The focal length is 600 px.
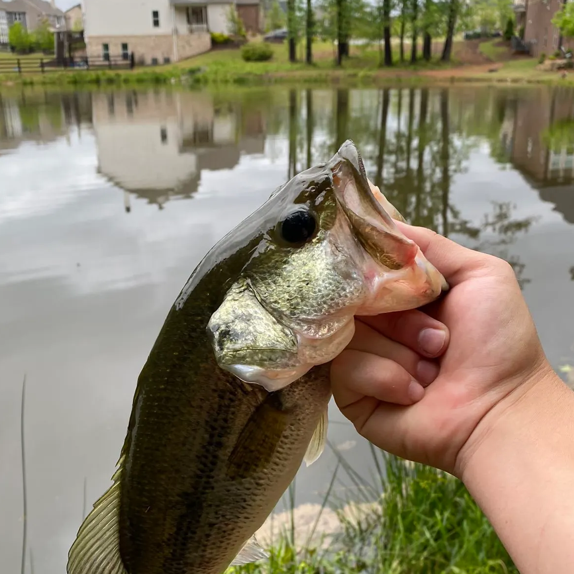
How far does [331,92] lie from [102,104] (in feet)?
35.5

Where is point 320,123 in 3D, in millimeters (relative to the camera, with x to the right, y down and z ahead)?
(988, -4883, 18104)

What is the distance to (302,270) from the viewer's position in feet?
5.10

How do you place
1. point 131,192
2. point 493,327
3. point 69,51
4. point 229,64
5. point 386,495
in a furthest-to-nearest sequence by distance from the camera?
point 69,51
point 229,64
point 131,192
point 386,495
point 493,327

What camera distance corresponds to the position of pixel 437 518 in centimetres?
339

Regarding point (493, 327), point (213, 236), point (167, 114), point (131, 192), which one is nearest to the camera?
point (493, 327)

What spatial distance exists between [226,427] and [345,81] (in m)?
35.7

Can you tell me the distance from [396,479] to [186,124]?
55.9 ft

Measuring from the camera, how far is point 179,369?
1.59 metres

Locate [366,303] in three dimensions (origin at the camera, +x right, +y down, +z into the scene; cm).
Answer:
(20, 4, 157)

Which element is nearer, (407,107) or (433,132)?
(433,132)

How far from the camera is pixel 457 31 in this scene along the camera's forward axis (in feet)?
135

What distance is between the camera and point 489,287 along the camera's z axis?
1.81 m

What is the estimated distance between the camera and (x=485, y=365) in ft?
5.82

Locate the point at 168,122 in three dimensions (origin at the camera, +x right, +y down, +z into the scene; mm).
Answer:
(-3858, -5352, 19405)

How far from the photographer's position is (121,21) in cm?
4545

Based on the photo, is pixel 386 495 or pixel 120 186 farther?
pixel 120 186

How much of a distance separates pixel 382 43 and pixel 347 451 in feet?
154

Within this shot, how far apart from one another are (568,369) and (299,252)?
4386mm

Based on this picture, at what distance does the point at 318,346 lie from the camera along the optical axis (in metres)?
1.56

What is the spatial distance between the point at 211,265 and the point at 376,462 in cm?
245

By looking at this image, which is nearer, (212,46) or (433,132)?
(433,132)

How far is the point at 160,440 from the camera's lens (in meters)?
1.63
